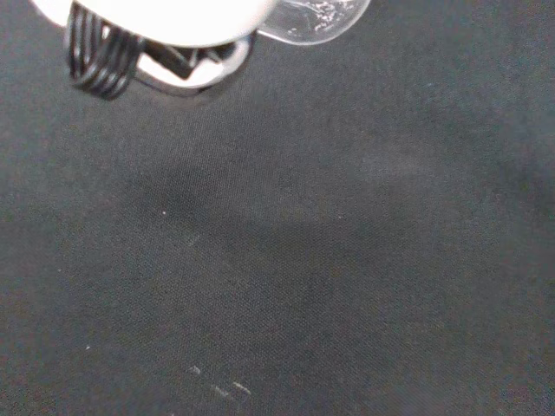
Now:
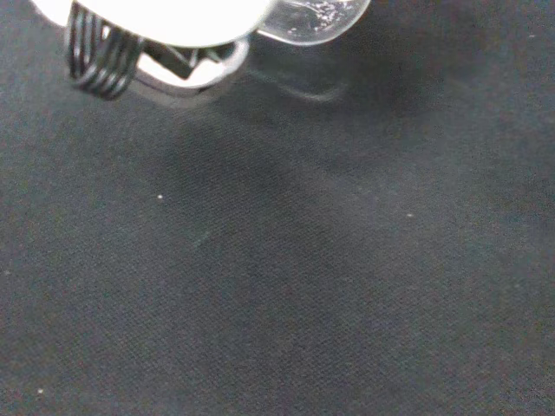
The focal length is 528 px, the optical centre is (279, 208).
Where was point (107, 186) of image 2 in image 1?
[126, 207]
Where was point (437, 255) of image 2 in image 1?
[361, 243]
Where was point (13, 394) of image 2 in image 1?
[70, 352]
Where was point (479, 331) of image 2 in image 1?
[390, 293]
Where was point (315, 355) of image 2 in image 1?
[278, 315]
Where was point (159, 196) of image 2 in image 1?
[165, 212]
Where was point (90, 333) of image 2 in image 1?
[121, 308]
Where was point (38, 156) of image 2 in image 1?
[76, 188]
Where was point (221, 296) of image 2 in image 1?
[211, 279]
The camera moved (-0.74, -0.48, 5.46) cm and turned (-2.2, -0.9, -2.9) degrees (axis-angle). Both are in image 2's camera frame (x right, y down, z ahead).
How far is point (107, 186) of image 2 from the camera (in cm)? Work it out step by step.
Match in image 1: (126, 207)
Lens distortion: small
Corrected for the turn = (126, 207) rotated by (2.2, 0.9, 2.9) degrees = (136, 179)
Shift in x = 136 - 107 = 29 px
Pixels from centre = 136 - 279 = -143 px
Depth = (focal length * move right - pixels from centre * move ahead) / shift = (528 * (-0.74) - (-143) * 5.46) / 29 = (-390.72 - (-780.78)) / 29 = 390.06 / 29 = 13.5 cm
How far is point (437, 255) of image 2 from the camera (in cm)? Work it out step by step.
Match in image 1: (361, 243)
Lens distortion: small
Corrected for the turn = (361, 243) rotated by (2.2, 0.9, 2.9) degrees = (368, 227)
Shift in x = 368 - 437 = -69 px
Pixels from centre = 368 - 279 = 89 px
Depth = (focal length * move right - pixels from centre * move ahead) / shift = (528 * (-0.74) - 89 * 5.46) / (-69) = (-390.72 - 485.94) / (-69) = -876.66 / (-69) = 12.7 cm
